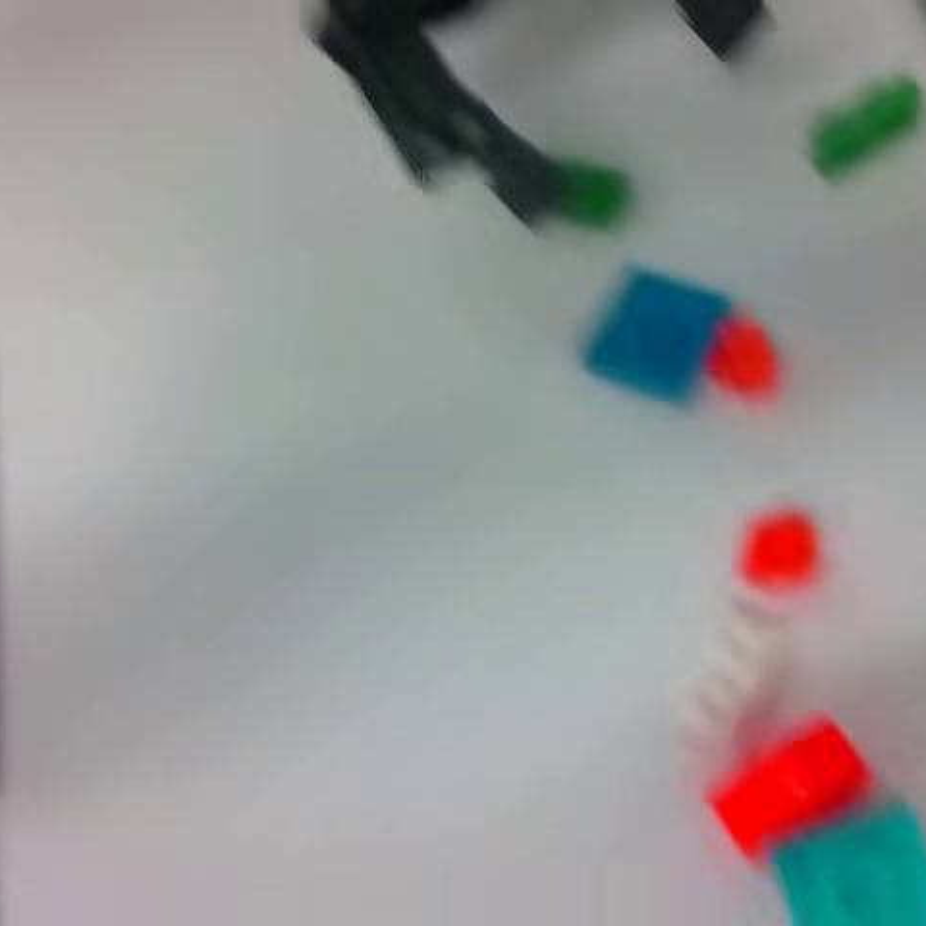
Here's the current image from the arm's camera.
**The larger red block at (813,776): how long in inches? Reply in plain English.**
Estimated 1.3 in.

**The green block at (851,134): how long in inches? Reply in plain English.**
Estimated 1.4 in.

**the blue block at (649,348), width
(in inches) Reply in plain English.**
roughly 1.1 in

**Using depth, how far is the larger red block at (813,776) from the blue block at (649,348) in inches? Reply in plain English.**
My estimate is 4.7 in.

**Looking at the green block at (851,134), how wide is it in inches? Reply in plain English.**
Around 0.6 in across.

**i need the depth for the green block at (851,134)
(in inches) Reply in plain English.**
12.9 in or so.

